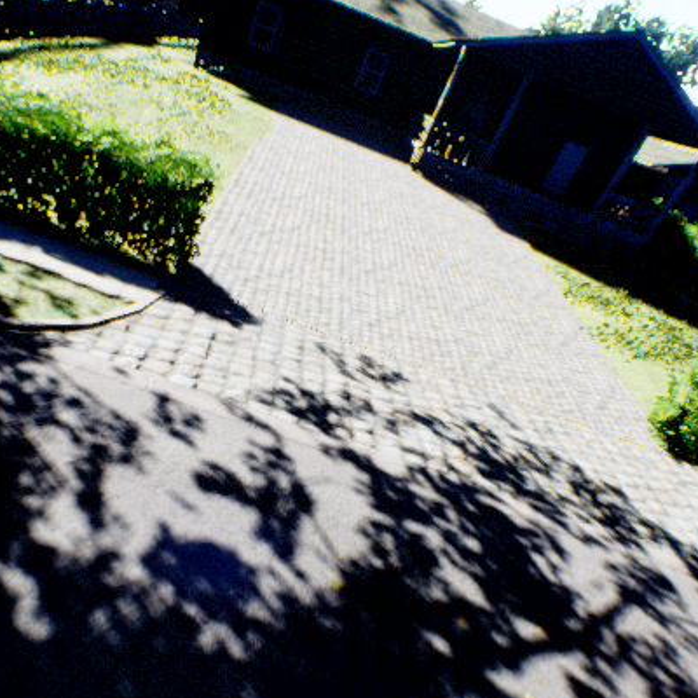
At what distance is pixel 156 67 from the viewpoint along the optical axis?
2130 centimetres

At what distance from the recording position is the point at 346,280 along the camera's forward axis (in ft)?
40.4

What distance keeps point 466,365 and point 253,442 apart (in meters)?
5.91

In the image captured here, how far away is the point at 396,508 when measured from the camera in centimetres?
640

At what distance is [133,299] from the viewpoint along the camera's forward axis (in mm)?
8023

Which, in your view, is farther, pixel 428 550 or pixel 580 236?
pixel 580 236

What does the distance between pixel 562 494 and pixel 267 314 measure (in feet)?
17.6

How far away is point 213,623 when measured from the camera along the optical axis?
4084mm

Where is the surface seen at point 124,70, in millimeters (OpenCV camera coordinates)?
(-7367, -8913, 18425)

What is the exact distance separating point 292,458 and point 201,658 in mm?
2828

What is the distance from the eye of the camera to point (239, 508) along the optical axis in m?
5.32

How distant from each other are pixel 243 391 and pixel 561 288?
13742 mm

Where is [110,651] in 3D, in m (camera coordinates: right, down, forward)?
(-1.69, 2.14, 3.53)

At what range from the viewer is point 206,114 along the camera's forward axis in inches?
725

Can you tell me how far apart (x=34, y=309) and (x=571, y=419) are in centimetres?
940

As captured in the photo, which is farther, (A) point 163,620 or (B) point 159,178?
(B) point 159,178

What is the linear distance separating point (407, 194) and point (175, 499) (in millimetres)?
17202

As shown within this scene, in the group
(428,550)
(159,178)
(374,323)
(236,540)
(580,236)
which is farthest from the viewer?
(580,236)

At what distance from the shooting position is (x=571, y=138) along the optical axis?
28489 millimetres

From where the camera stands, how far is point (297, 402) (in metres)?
7.51

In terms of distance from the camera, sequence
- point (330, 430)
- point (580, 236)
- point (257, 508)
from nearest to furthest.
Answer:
1. point (257, 508)
2. point (330, 430)
3. point (580, 236)

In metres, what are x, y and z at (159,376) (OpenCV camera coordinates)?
(-2.39, 0.35, 6.74)

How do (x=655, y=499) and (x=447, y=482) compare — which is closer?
(x=447, y=482)
